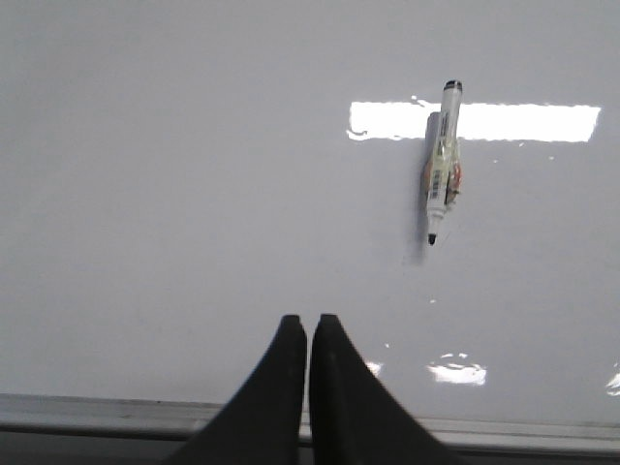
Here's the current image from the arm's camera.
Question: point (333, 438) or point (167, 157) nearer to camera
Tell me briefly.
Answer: Of point (333, 438) and point (167, 157), the shallower in depth is point (333, 438).

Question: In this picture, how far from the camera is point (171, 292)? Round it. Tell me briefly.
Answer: In this image, the depth of point (171, 292) is roughly 0.35 m.

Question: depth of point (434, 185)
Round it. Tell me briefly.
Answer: Point (434, 185) sits 0.37 m from the camera.

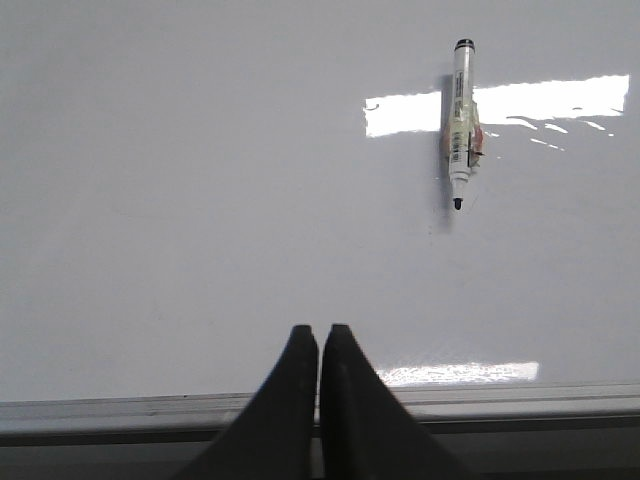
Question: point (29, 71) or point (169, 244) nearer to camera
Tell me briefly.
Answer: Of point (29, 71) and point (169, 244), the shallower in depth is point (169, 244).

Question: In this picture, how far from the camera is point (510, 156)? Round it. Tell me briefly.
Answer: In this image, the depth of point (510, 156) is roughly 0.37 m.

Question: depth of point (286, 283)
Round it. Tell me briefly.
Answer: Point (286, 283) sits 0.34 m from the camera.

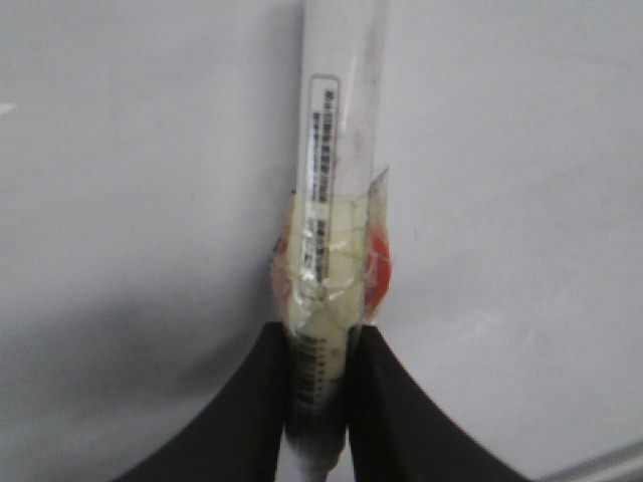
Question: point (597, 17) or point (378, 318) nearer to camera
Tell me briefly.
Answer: Of point (597, 17) and point (378, 318), the shallower in depth is point (597, 17).

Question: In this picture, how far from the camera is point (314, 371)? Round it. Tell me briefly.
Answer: In this image, the depth of point (314, 371) is roughly 0.10 m.

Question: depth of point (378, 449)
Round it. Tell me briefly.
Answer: Point (378, 449) sits 0.08 m from the camera.

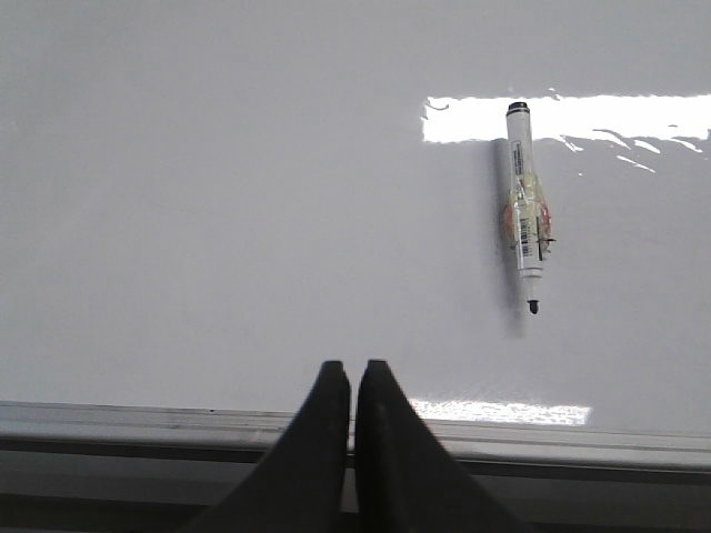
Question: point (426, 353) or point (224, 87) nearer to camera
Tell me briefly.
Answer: Of point (426, 353) and point (224, 87), the shallower in depth is point (426, 353).

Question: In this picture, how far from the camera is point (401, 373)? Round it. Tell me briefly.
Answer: In this image, the depth of point (401, 373) is roughly 0.33 m.

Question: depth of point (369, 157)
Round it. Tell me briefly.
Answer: Point (369, 157) sits 0.37 m from the camera.

